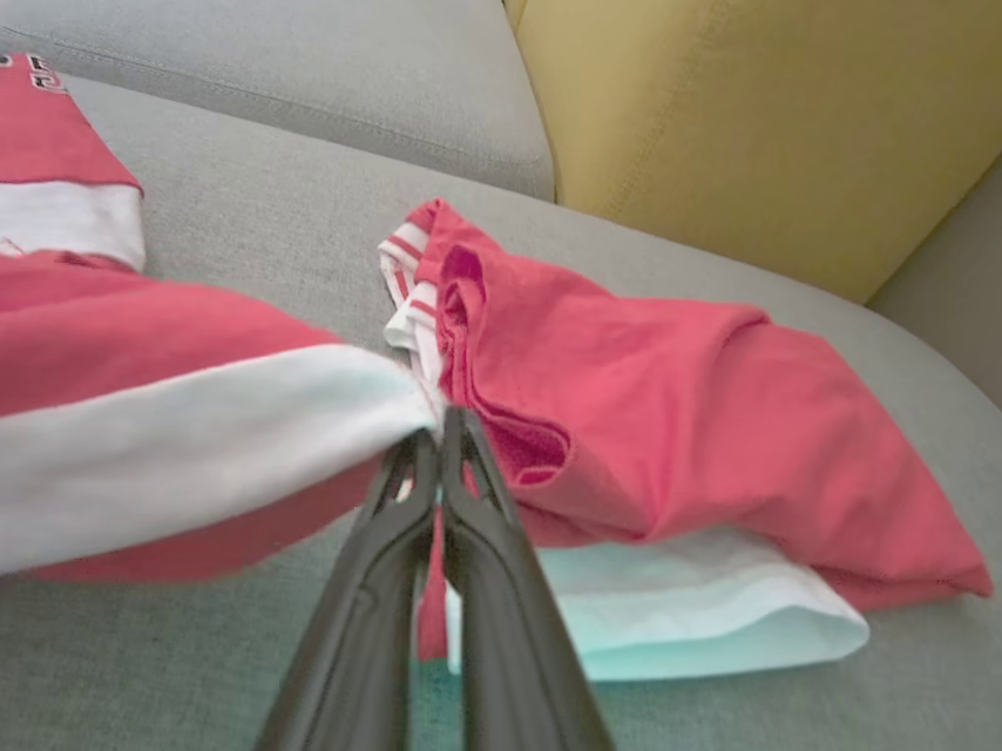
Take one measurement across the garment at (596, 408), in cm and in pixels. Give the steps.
Physical size ≈ 21.2 cm
Edges: (389, 338), (965, 534)
Size in the image = √((965 - 389)² + (534 - 338)²) = 608 px
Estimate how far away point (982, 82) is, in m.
0.412
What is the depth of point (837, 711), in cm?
16.2
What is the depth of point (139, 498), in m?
0.090
